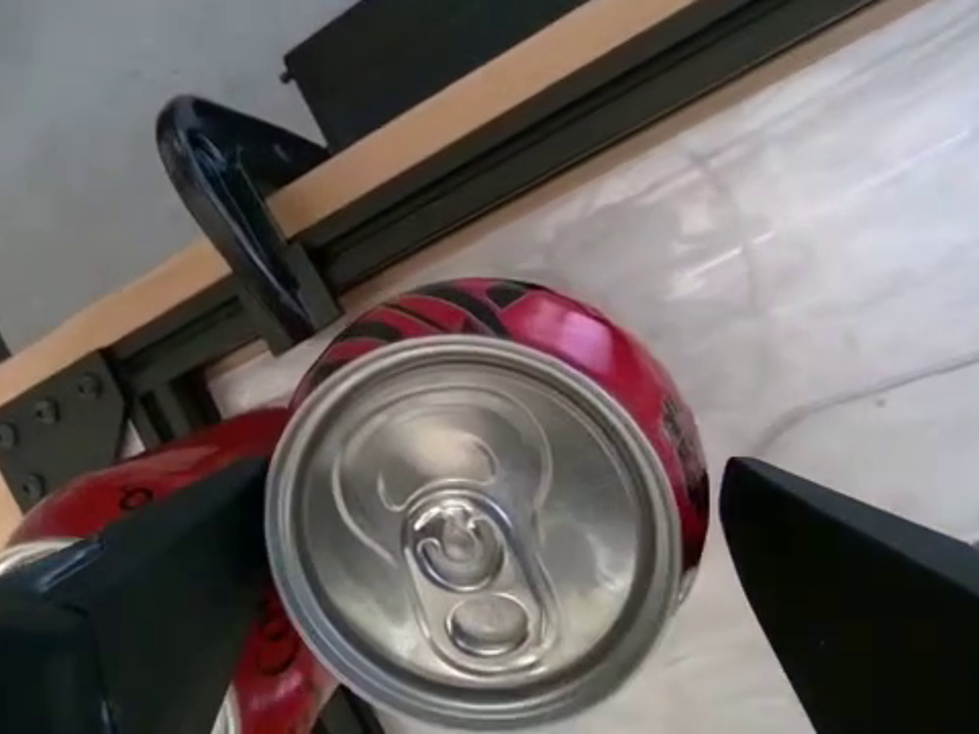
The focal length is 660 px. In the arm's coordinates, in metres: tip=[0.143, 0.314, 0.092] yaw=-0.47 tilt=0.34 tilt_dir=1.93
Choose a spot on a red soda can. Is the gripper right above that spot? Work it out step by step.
Red soda can: at (498, 508)
Where the gripper would land: (483, 488)
Gap right in the picture ≈ 0.005 m
Gap up in the picture ≈ 0.003 m
Picture right, in the arm's axes = (cos(yaw), sin(yaw)) = (cos(-0.47), sin(-0.47)) = (0.892, -0.453)
Picture up, in the arm's axes = (-sin(yaw), cos(yaw)) = (0.453, 0.892)
Move = gap right × picture right + gap up × picture up = 0.005 × (0.892, -0.453) + 0.003 × (0.453, 0.892) = (0.006, 0.000) m
Goal = tip + move = (0.143, 0.314) + (0.006, 0.000) = (0.149, 0.314) m
Length of the move = √(0.006² + 0.000²) = 0.006 m
Lined up (within 0.02 m)? 0.006 < 0.02, so yes
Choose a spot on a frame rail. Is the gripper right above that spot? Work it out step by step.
Frame rail: at (437, 166)
Where the gripper would land: (483, 488)
Gap right in the picture ≈ -0.028 m
Gap up in the picture ≈ 0.068 m
Picture right, in the arm's axes = (cos(yaw), sin(yaw)) = (cos(-0.47), sin(-0.47)) = (0.892, -0.453)
Picture up, in the arm's axes = (-sin(yaw), cos(yaw)) = (0.453, 0.892)
Move = gap right × picture right + gap up × picture up = -0.028 × (0.892, -0.453) + 0.068 × (0.453, 0.892) = (0.006, 0.073) m
Goal = tip + move = (0.143, 0.314) + (0.006, 0.073) = (0.149, 0.387) m
Length of the move = √(0.006² + 0.073²) = 0.073 m
Lined up (within 0.02 m)? 0.073 ≥ 0.02, so no
